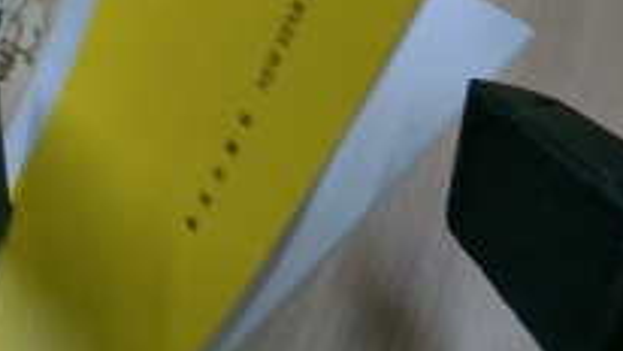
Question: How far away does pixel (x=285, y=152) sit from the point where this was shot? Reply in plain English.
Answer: The distance between the lens and pixel (x=285, y=152) is 9.8 cm.

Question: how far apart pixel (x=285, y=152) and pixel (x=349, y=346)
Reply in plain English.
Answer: Between pixel (x=285, y=152) and pixel (x=349, y=346), the distance is 4.2 cm.

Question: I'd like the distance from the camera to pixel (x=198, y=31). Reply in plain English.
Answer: From the viewpoint of this photo, pixel (x=198, y=31) is 10.0 cm away.

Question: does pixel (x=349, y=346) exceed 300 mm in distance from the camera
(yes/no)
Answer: No.

